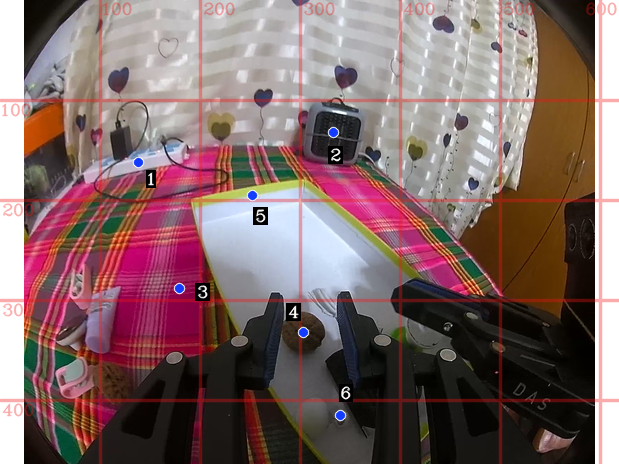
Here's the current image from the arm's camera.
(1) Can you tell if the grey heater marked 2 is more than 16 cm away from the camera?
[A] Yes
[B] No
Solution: A
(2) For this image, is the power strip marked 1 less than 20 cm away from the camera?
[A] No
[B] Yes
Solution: A
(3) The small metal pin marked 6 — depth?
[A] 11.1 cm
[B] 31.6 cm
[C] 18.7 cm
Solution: A
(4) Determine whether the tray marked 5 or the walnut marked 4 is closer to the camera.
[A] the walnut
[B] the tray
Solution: A
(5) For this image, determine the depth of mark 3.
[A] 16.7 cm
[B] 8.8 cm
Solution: A
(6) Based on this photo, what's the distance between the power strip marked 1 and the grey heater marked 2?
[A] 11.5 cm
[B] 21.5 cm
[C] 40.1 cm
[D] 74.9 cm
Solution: C
